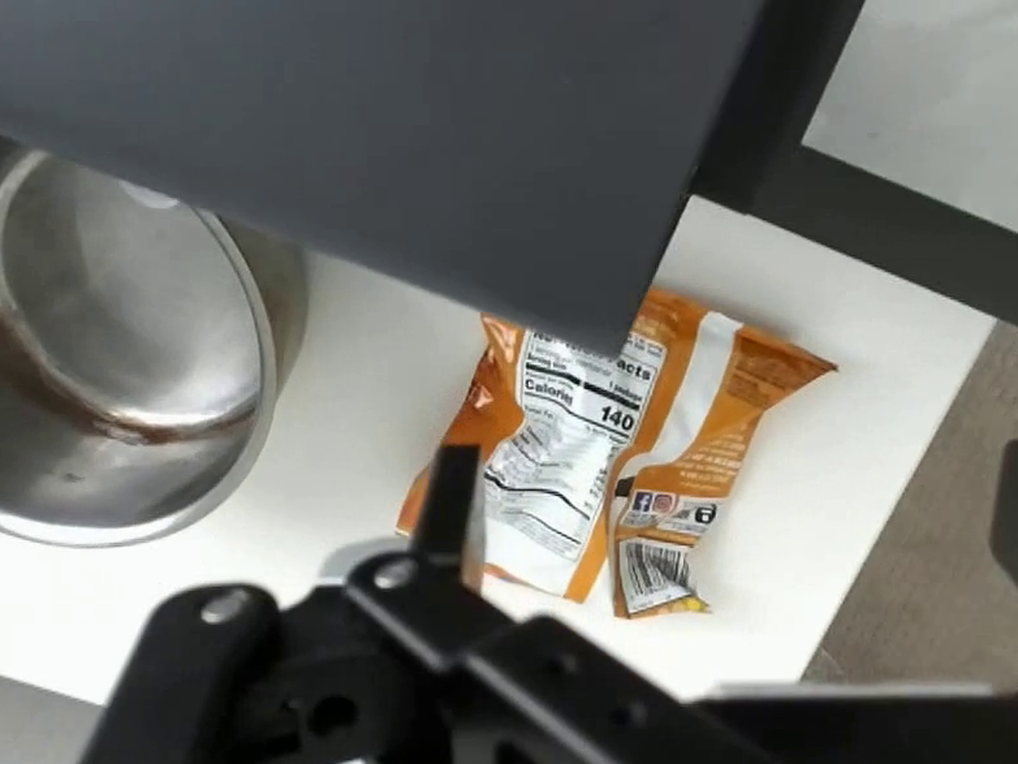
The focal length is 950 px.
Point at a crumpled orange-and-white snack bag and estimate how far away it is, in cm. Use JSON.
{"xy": [595, 457], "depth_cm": 34.4}
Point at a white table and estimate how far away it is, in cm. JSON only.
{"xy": [358, 417], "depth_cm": 39.6}
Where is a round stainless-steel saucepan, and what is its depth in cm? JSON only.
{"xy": [21, 441], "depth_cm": 36.6}
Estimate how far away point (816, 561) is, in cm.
41.2
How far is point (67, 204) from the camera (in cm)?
36.6
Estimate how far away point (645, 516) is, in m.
0.378
